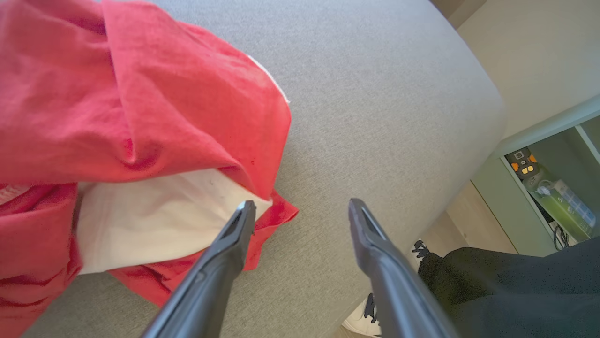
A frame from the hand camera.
Quick one: depth of the point at x=227, y=23, in cm? -> From the viewpoint of this photo, the point at x=227, y=23 is 31.0 cm away.
Report the depth value at the point at x=507, y=312. Report lengths in cm. -> The camera's distance to the point at x=507, y=312 comes out to 40.8 cm.
depth check: the point at x=468, y=142 vs the point at x=244, y=38, which is farther -> For the point at x=468, y=142 versus the point at x=244, y=38, the deeper object is the point at x=468, y=142.
Which would the camera see as farther away: the point at x=535, y=265 or the point at x=46, y=322? -> Of the point at x=535, y=265 and the point at x=46, y=322, the more remote from the camera is the point at x=535, y=265.
How far are the point at x=46, y=322 and the point at x=468, y=142 from each other, in cm? -> Measured point to point, the point at x=46, y=322 and the point at x=468, y=142 are 59.5 cm apart.
dist the point at x=244, y=38 to the point at x=227, y=23, in cm? -> The point at x=227, y=23 lies at a distance from the point at x=244, y=38 of about 3.5 cm.
